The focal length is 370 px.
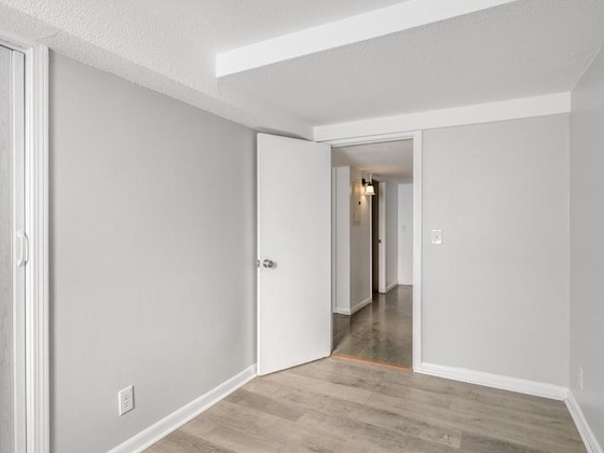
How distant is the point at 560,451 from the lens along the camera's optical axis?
2.08 meters

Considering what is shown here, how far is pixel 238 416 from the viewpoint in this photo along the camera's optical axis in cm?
241

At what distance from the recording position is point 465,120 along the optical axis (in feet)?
9.63

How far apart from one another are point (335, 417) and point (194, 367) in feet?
3.22

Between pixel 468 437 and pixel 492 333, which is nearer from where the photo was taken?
pixel 468 437

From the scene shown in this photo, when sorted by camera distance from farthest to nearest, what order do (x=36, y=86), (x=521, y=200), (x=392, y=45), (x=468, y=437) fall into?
(x=521, y=200) > (x=468, y=437) > (x=392, y=45) > (x=36, y=86)

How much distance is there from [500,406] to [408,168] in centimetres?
369

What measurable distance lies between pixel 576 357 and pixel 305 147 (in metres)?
2.47

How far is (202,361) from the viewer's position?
8.18 feet

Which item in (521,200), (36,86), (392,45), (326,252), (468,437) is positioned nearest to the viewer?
(36,86)

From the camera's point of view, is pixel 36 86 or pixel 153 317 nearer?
pixel 36 86

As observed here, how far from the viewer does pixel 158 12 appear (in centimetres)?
172

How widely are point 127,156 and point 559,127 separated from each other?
9.41ft

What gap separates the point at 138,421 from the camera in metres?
2.03

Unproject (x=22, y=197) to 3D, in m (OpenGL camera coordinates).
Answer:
(-1.18, 0.12, -1.52)

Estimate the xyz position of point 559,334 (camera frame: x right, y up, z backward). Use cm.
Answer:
(183, -77, -270)

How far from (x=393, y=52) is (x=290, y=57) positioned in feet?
1.74

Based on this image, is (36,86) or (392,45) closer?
(36,86)

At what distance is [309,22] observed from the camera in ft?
6.02

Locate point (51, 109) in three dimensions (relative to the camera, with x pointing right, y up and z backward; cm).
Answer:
(-111, 52, -159)

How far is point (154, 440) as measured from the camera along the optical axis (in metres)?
2.10

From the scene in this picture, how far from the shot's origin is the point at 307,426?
90.8 inches

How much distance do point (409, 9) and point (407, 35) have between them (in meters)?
0.10
